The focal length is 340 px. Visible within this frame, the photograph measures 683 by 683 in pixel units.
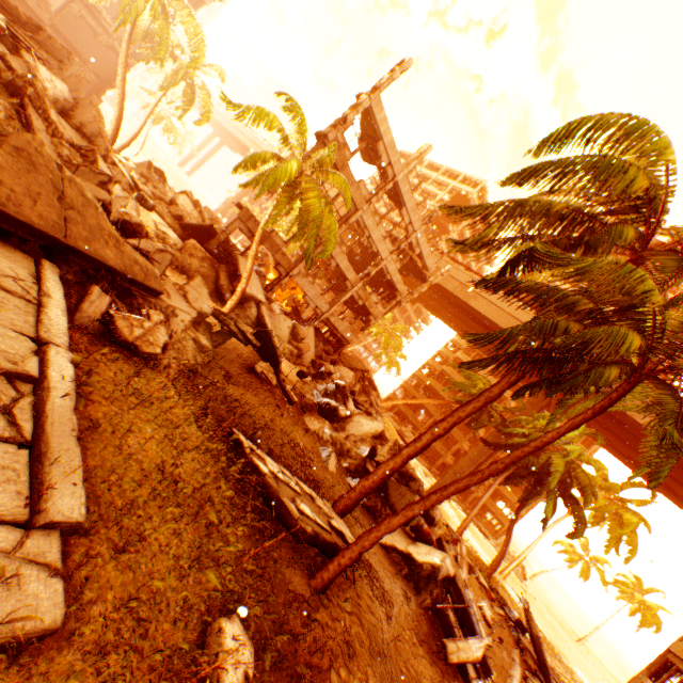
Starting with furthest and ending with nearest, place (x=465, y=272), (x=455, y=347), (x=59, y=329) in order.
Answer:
(x=455, y=347) → (x=465, y=272) → (x=59, y=329)

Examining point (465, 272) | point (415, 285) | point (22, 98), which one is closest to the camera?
point (22, 98)

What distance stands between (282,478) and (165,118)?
47.3 meters

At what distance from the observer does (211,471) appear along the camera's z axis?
18.8 ft

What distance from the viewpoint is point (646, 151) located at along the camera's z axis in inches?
257

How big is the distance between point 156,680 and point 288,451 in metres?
7.54

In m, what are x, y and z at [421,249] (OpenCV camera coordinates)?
(6.35, -7.37, 27.28)

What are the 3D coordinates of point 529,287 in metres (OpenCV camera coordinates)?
(3.56, -1.02, 6.46)

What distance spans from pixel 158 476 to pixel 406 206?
23273 mm

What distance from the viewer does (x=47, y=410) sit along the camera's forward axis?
370cm

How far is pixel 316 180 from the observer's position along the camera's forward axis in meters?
13.2

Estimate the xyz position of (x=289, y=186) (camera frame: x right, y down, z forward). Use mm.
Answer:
(-2121, -6362, 13992)

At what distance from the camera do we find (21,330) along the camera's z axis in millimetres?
4316

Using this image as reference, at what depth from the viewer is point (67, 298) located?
6.07 m

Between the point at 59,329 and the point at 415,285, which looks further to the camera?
the point at 415,285

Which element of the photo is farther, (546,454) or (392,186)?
(546,454)

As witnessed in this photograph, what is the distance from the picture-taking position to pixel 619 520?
29.2 metres

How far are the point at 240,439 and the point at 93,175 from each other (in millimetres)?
7776

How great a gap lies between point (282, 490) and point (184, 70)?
28.4 meters

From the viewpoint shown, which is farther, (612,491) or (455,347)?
(455,347)

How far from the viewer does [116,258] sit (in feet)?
23.7

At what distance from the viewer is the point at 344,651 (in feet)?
19.0

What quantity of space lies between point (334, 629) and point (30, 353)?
6339 mm
